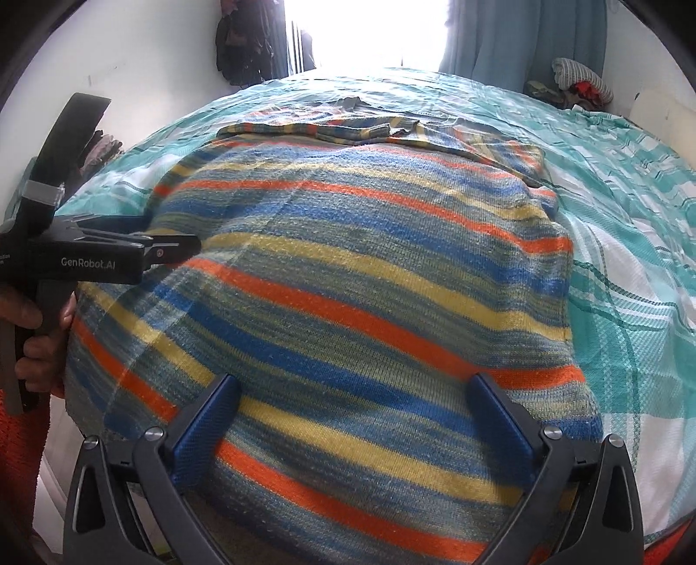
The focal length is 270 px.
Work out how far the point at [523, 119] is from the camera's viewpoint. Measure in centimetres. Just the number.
47.2
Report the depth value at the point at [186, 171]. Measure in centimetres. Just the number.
20.3
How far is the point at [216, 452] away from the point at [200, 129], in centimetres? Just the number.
49.6
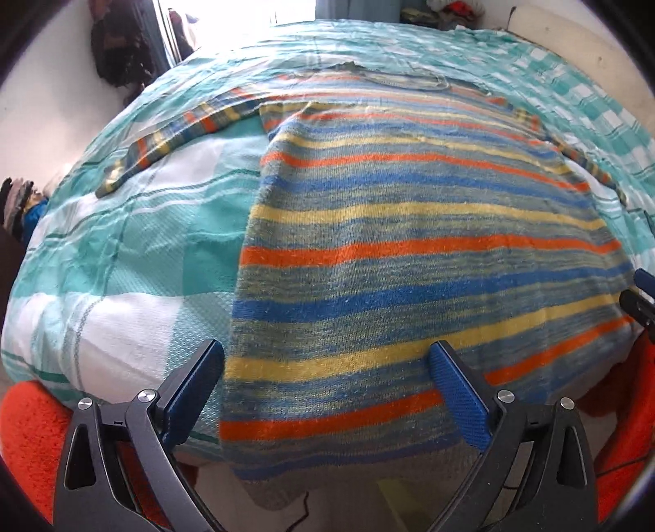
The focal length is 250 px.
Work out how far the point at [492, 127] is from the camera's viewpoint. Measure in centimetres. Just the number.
20.8
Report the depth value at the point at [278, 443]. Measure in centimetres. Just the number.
8.7
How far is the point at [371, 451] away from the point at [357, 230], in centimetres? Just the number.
10.9
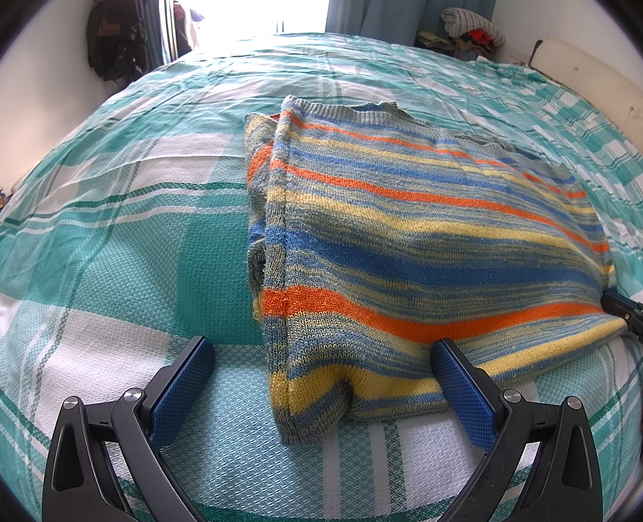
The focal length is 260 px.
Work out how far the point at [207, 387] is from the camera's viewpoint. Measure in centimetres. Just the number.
8.4
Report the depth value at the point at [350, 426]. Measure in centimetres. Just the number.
7.8
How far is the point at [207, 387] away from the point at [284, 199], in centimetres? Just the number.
8.6
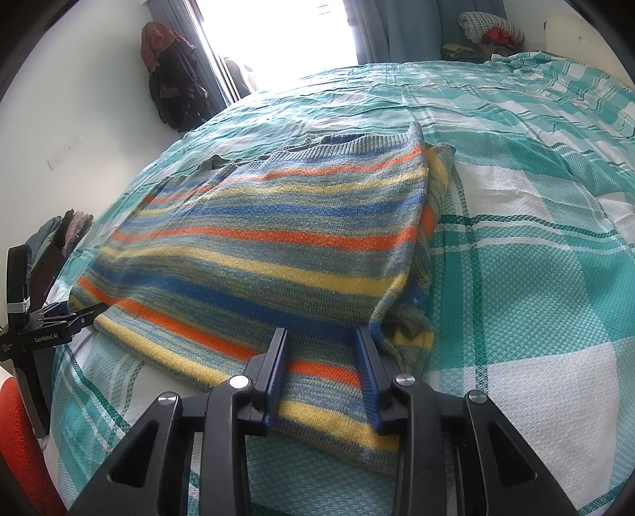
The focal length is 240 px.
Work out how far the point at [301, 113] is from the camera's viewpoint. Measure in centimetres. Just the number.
37.6
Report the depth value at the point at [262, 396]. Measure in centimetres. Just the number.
7.3
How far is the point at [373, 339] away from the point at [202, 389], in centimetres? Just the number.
8.7
